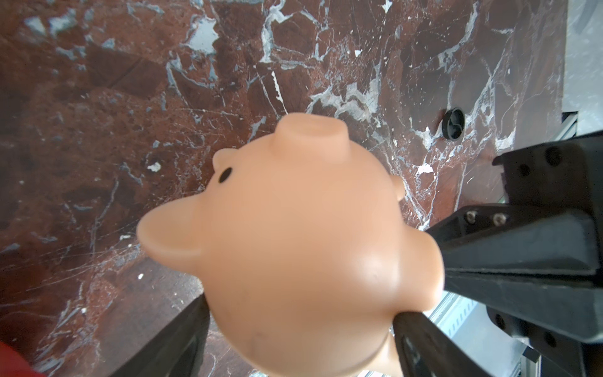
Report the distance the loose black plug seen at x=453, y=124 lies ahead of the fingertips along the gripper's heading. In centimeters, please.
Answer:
about 19.1 cm
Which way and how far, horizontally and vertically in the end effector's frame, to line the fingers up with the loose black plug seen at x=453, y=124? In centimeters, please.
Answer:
18.0 cm right / 3.8 cm up
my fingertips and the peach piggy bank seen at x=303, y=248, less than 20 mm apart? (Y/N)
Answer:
N
